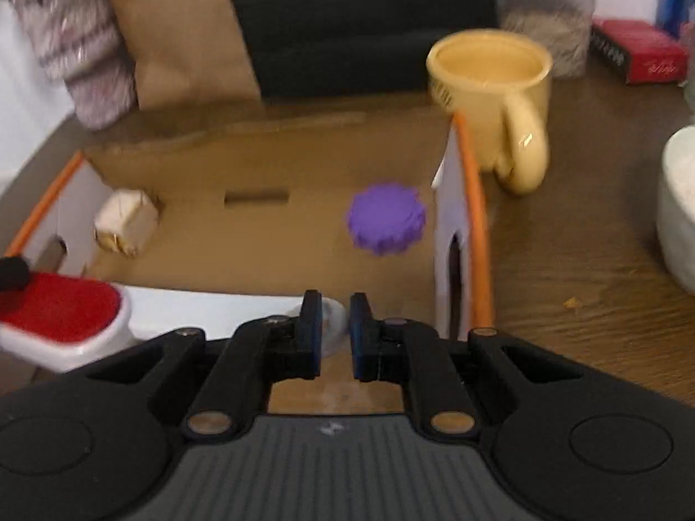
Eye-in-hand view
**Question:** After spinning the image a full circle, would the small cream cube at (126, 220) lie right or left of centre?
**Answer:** left

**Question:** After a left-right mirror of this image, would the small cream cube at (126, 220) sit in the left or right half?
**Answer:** right

